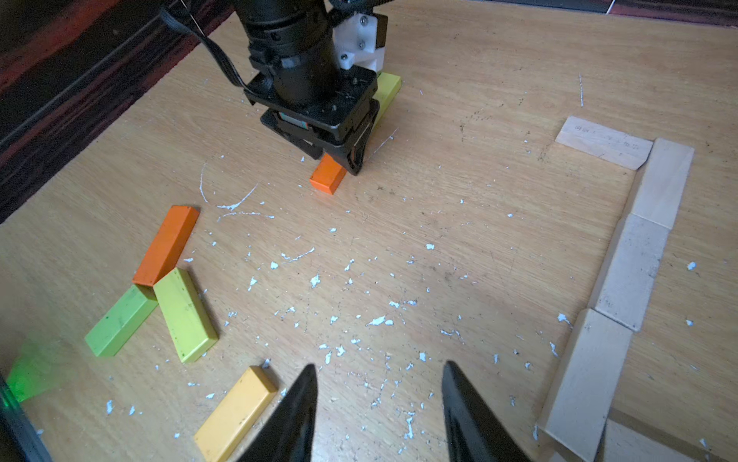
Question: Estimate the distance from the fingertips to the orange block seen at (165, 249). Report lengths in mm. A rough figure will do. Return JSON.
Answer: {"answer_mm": 296}

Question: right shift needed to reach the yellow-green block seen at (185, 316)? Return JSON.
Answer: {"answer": false}

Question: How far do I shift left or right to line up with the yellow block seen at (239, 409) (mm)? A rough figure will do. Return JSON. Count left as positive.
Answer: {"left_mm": 107}

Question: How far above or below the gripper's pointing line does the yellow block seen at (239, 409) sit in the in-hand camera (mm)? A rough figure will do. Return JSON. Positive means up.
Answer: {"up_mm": -123}

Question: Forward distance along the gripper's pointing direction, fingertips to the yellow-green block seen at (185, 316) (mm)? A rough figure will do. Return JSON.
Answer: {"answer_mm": 121}

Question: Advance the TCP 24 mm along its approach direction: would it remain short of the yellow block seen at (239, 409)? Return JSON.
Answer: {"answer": true}

